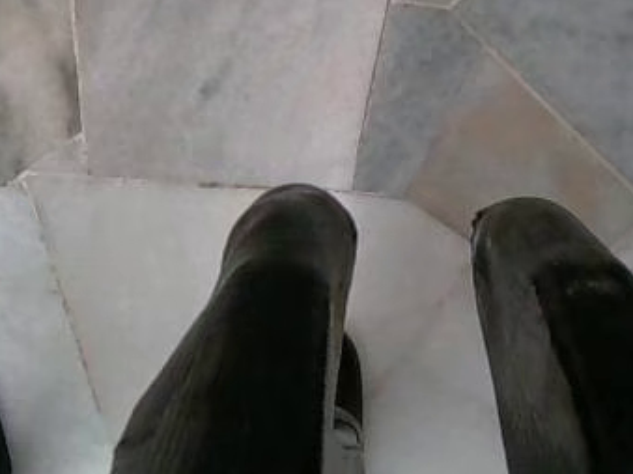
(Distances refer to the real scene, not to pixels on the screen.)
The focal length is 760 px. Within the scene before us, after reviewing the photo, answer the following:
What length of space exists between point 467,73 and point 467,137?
5.6cm

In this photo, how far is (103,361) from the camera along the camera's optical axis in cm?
66.3

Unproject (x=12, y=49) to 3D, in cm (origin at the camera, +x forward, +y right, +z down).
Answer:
(67.1, -26.8, -16.6)

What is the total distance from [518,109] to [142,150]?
328 millimetres

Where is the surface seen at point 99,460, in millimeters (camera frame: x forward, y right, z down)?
(662, -182, 187)

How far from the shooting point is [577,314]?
0.221 feet

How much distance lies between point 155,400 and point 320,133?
591 mm

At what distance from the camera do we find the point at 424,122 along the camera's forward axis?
64.5cm

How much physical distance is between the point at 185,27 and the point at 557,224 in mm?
621

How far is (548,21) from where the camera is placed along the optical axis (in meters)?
0.638

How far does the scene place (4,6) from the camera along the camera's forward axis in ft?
2.206

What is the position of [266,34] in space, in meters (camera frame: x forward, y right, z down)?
(0.656, -0.046, -0.178)

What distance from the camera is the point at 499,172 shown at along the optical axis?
0.641 m

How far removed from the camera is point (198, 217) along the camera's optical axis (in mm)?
659

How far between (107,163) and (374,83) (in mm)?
242

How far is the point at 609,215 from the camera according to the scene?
25.02 inches

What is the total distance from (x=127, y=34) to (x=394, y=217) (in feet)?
0.933

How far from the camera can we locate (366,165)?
25.55 inches
